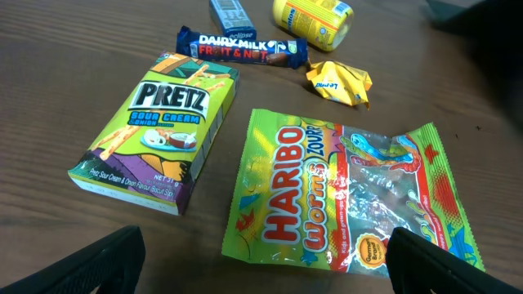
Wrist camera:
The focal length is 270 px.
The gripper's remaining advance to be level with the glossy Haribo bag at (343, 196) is 97 mm.
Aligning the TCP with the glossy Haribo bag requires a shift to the right.
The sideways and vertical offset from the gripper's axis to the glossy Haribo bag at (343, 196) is 63 mm to the right and 52 mm down.
